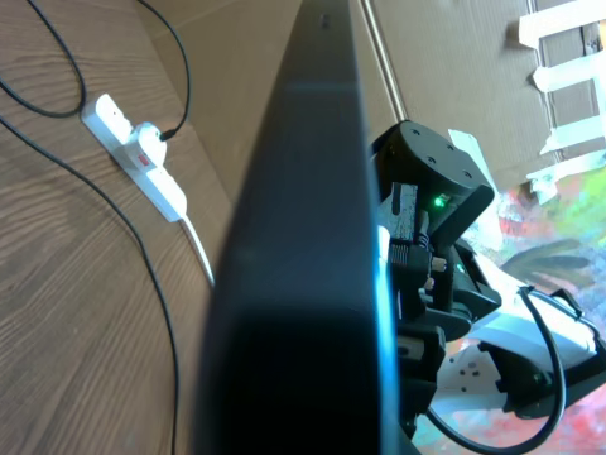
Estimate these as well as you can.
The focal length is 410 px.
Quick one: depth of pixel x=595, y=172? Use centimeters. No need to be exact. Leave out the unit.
97
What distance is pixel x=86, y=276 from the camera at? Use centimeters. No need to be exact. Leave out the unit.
42
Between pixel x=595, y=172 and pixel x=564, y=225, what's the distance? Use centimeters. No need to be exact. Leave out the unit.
14
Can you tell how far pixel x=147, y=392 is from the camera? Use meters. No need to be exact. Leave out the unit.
0.45
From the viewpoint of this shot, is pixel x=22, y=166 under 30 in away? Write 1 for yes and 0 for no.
1
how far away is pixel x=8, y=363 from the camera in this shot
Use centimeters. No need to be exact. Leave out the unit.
30
